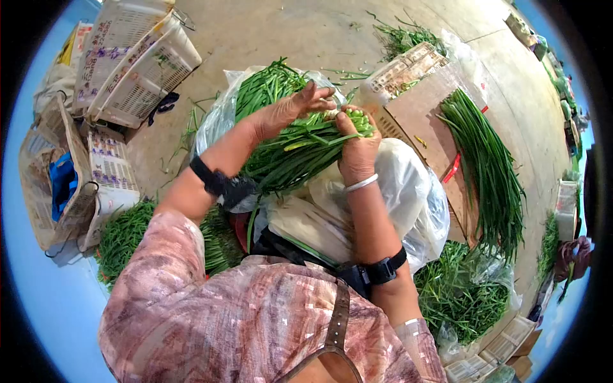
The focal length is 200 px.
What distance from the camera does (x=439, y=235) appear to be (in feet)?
1.057

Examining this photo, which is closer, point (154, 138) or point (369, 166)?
point (369, 166)

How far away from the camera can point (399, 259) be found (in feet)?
0.852

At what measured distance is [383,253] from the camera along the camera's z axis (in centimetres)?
26.4

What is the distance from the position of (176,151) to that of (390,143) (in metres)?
0.958

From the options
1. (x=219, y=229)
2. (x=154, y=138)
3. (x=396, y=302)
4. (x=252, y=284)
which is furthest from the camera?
(x=154, y=138)

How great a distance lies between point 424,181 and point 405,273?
0.570ft

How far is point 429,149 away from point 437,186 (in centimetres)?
10.0

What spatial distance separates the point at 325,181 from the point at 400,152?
155mm

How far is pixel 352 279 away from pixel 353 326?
0.336 feet

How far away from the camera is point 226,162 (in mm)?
276

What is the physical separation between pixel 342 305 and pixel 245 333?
0.118 m

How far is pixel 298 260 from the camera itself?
33.4 centimetres

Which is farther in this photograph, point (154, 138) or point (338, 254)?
point (154, 138)

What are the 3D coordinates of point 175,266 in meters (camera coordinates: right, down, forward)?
(-0.128, 0.074, 0.159)

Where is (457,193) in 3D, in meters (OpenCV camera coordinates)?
(0.405, 0.000, 0.387)

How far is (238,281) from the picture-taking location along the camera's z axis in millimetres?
190

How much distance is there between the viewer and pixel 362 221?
0.289 m

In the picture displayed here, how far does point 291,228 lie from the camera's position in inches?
13.96

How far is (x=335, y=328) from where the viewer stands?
0.165 metres

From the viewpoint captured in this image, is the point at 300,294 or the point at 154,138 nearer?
the point at 300,294

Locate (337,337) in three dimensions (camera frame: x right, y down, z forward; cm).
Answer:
(3.7, 14.4, 15.5)

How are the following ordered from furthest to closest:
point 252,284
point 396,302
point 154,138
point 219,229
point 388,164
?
point 154,138 > point 219,229 > point 388,164 > point 396,302 > point 252,284
